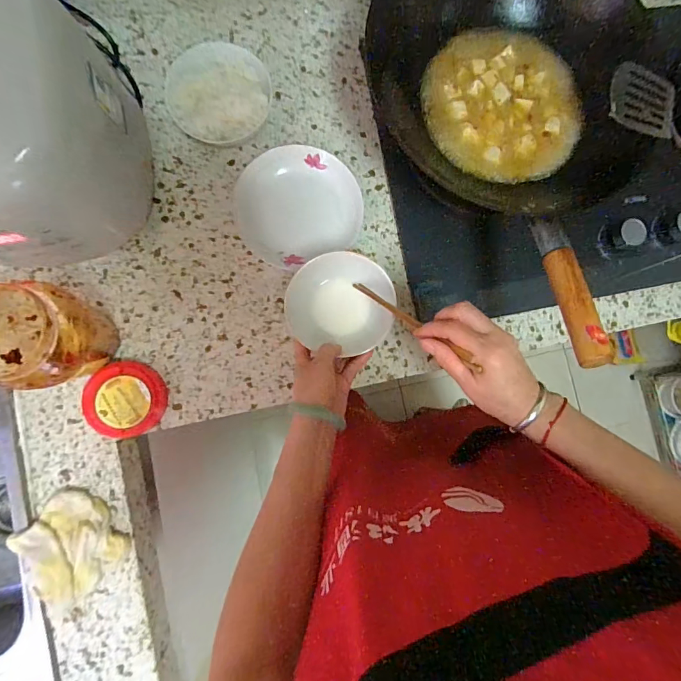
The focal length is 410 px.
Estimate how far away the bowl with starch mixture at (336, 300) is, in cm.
54.2
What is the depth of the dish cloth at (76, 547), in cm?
49.8
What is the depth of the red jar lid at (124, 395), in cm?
52.2
